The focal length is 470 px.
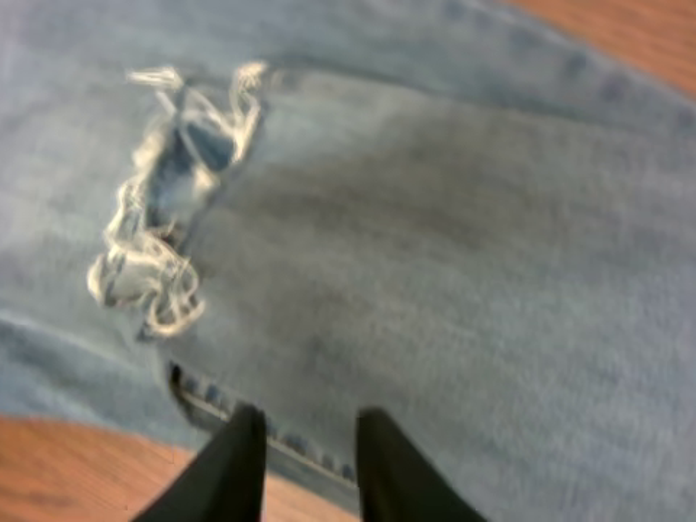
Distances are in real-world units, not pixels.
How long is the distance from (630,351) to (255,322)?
149 millimetres

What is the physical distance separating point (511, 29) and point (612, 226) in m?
0.085

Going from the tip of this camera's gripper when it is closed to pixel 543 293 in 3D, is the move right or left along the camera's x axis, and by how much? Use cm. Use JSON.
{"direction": "right", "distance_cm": 8.5}

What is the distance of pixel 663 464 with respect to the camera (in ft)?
0.636

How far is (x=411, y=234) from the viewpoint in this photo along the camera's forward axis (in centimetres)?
19.6

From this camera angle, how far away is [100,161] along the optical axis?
207 millimetres

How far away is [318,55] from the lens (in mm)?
193

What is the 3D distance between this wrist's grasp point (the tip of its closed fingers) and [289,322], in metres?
0.107

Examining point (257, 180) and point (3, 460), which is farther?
point (3, 460)

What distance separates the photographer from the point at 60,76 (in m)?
0.207

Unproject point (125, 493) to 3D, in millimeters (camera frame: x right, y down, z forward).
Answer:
(-111, 116, 225)

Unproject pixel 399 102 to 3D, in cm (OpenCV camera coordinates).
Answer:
(2.0, -6.4, 19.2)

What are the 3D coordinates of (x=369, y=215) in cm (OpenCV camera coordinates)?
(0.8, -1.9, 19.7)

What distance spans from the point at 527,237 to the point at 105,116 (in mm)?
191

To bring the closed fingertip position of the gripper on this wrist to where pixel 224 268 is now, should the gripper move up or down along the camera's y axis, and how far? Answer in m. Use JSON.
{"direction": "up", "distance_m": 0.031}

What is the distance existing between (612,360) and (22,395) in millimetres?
273

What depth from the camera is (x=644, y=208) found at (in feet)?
0.608

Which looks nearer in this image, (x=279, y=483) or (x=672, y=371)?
(x=672, y=371)

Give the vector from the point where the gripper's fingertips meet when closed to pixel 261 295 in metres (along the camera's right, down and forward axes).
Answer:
(-0.029, -0.020, 0.103)

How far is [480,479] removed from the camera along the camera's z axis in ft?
0.658

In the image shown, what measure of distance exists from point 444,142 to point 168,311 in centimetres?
13.5

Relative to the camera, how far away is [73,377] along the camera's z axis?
0.221m

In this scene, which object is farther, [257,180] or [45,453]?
[45,453]

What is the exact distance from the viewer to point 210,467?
2.56 inches
